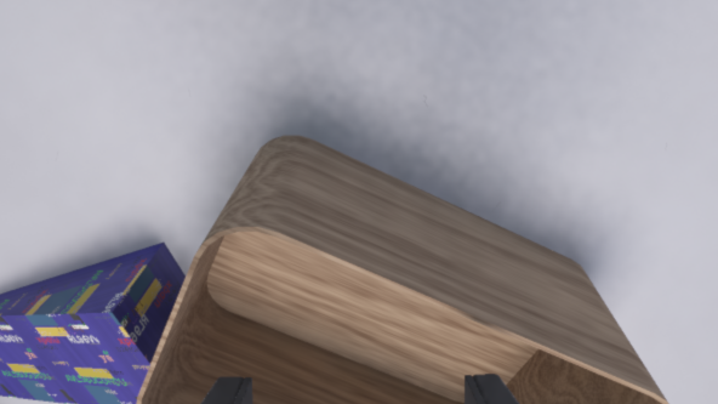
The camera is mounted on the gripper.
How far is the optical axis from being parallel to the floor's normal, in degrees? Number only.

29

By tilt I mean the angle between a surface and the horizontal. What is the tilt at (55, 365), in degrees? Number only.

18

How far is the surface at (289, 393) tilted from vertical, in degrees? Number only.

0

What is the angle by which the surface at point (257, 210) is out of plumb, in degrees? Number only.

0

